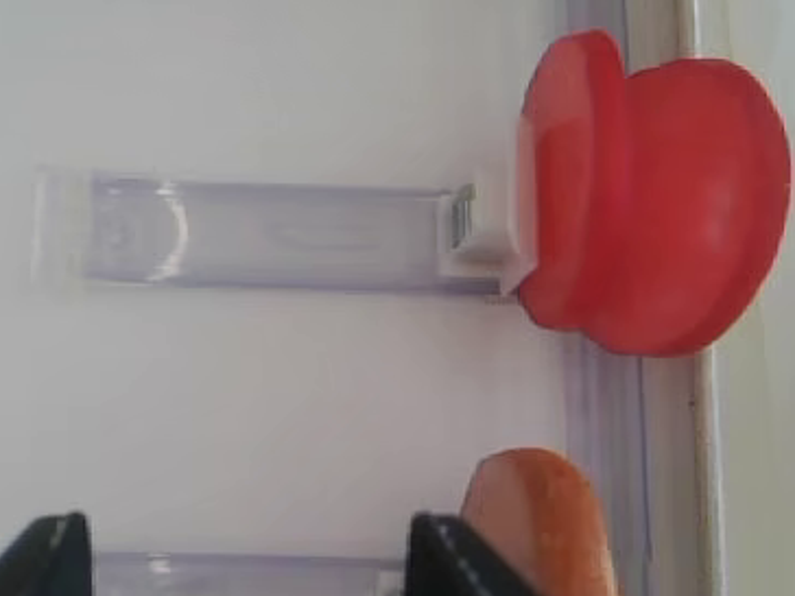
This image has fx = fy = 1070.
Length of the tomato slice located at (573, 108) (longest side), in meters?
Around 0.076 m.
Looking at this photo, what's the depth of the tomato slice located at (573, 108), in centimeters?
Around 27.3 cm.
